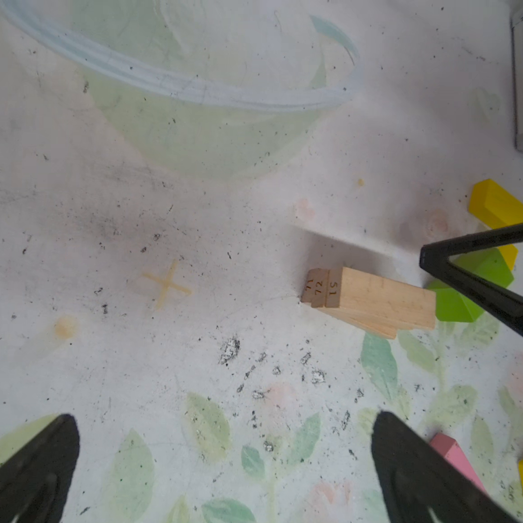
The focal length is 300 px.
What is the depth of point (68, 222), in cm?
18.7
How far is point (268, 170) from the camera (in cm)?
23.1
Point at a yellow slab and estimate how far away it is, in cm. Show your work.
Position in the image: (498, 208)
Edge pixels: (486, 224), (510, 194)
Size in pixels = sqrt((510 - 486)^2 + (224 - 194)^2) = 38 px
True size ≈ 3.4 cm
Depth = focal length * true size / size in pixels = 300 * 3.4 / 38 = 26.8 cm
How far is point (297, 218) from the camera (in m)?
0.23
